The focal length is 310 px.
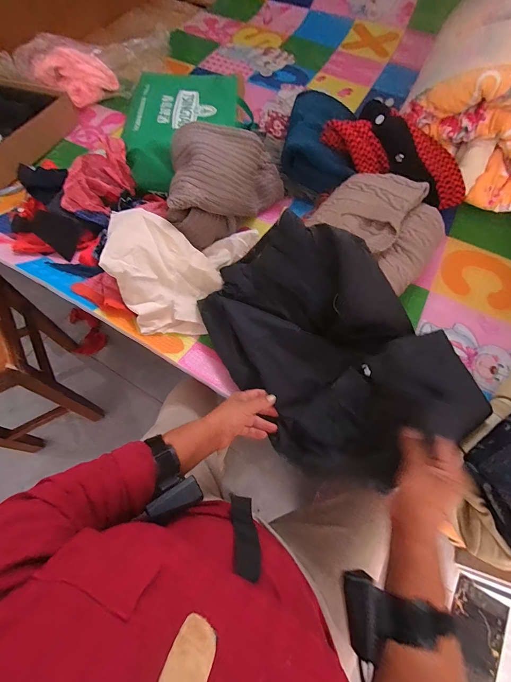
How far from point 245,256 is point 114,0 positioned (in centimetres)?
161.1

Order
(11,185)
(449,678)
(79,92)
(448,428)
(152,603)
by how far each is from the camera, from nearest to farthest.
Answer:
(152,603), (449,678), (448,428), (11,185), (79,92)

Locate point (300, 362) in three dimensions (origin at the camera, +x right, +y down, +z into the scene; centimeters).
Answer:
(8.2, 3.9, 56.4)

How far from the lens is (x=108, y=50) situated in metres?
0.950

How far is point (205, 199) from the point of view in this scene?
0.652 meters

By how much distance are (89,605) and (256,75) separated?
1.487m

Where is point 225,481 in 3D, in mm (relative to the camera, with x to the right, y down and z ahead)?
(-103, 477, 1050)

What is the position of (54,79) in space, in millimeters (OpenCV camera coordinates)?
(-611, -793, 942)

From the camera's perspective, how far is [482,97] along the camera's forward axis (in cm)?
68.4

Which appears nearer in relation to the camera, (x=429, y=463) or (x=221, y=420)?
(x=429, y=463)

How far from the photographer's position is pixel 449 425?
1.702ft

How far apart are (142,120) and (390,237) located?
69.6 centimetres

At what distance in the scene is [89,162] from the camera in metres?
0.736

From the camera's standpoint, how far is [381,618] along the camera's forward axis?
312mm

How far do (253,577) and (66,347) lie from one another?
44.09 inches

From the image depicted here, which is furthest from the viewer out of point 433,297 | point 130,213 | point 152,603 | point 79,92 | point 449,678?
point 79,92

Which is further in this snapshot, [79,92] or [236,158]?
[79,92]

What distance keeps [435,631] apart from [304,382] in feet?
1.122

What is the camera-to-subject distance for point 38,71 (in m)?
0.924

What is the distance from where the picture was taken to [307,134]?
2.459 ft

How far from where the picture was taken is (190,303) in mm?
649

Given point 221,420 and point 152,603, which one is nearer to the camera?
point 152,603

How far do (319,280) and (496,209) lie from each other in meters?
0.582
